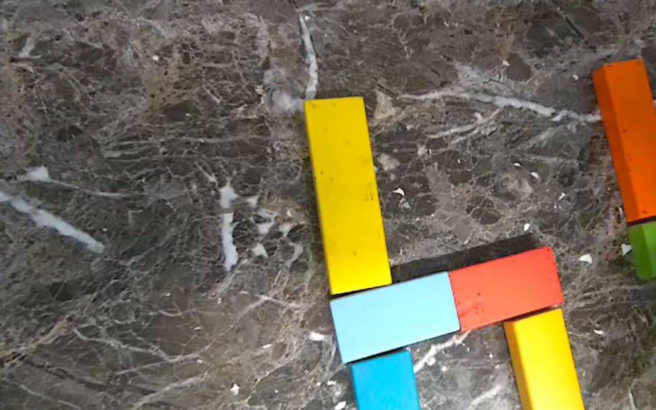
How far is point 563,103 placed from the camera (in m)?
0.28

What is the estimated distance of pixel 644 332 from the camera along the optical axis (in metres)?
0.25

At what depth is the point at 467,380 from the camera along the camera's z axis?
0.25 m

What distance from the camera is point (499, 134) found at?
273 millimetres

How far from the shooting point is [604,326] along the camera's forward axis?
254mm

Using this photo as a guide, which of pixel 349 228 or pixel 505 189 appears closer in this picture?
pixel 349 228

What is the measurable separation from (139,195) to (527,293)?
0.635 ft

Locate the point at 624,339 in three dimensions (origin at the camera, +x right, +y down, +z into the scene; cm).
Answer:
(17.1, 7.3, 25.2)

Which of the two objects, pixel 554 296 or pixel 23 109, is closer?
pixel 554 296

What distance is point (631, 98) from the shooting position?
265 mm

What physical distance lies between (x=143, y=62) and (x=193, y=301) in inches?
4.36

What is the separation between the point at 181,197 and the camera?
26.0cm

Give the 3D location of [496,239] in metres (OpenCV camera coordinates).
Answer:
(0.094, 0.018, 0.261)

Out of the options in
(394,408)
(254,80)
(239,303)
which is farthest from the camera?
(254,80)

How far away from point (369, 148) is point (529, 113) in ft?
0.33

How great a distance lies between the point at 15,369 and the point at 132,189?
0.279 ft

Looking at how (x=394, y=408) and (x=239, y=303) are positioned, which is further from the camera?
(x=239, y=303)

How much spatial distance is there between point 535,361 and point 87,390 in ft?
0.68

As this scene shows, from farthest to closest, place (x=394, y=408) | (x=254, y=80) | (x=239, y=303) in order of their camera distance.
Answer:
(x=254, y=80) → (x=239, y=303) → (x=394, y=408)

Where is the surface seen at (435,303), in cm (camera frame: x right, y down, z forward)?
(5.4, 4.6, 23.8)

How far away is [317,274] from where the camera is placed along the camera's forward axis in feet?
0.83

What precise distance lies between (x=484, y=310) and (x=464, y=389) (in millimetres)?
42

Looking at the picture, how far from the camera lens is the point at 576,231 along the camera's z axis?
26.4 cm
